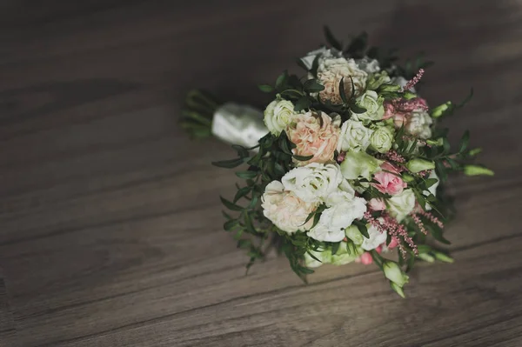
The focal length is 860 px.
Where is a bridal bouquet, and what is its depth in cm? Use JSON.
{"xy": [340, 164], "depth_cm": 89.4}
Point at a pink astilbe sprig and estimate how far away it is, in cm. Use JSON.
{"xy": [392, 230], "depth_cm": 92.1}
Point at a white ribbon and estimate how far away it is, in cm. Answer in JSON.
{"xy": [238, 124], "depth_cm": 111.6}
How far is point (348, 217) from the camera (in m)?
0.88
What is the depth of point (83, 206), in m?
1.10
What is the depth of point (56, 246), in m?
1.08
